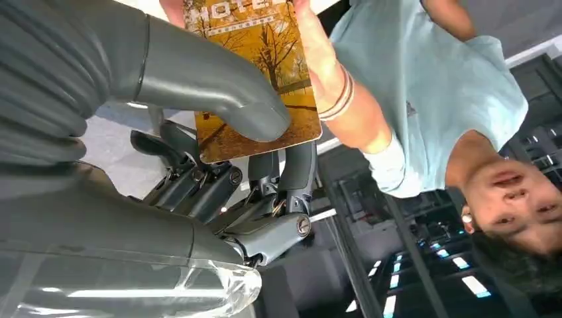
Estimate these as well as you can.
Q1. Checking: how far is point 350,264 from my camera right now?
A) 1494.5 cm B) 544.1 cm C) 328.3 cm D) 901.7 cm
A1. C) 328.3 cm

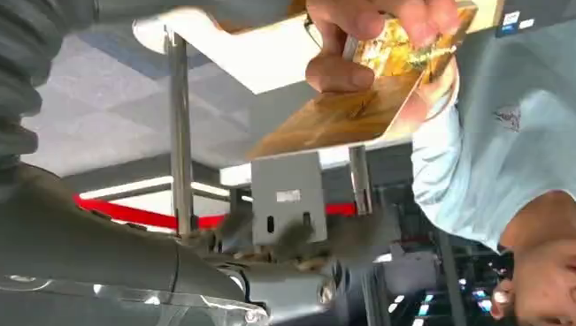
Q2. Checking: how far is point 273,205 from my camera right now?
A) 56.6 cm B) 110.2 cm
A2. B) 110.2 cm

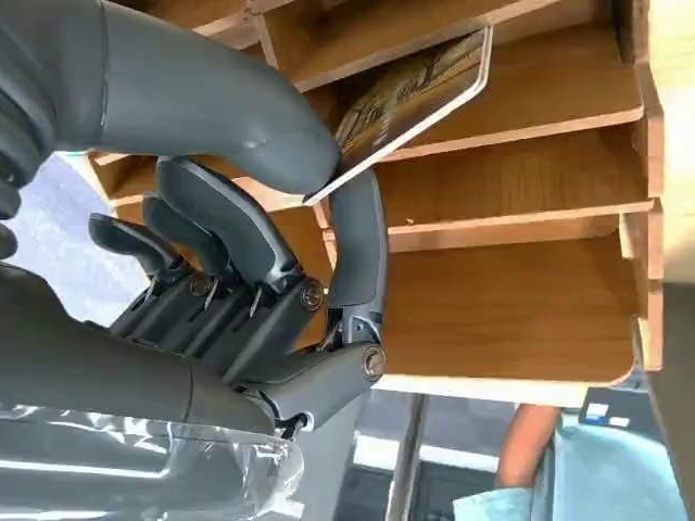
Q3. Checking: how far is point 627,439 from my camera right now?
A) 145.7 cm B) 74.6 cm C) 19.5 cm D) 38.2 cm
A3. B) 74.6 cm

